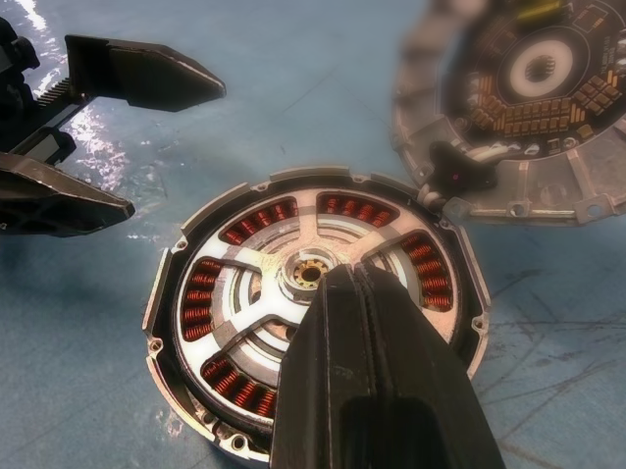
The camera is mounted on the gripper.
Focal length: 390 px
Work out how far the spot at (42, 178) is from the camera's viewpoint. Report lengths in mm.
About 114 millimeters.
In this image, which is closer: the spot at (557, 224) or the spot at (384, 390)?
The spot at (384, 390), I think.
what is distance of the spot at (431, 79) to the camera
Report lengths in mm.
Depth: 128 millimeters.
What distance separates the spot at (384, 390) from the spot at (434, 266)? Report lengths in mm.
roughly 61 millimeters
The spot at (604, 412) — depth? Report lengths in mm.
Roughly 111 millimeters from the viewpoint.
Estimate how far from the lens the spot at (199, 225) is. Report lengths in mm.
128 millimeters, roughly.
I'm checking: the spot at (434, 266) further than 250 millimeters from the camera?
No
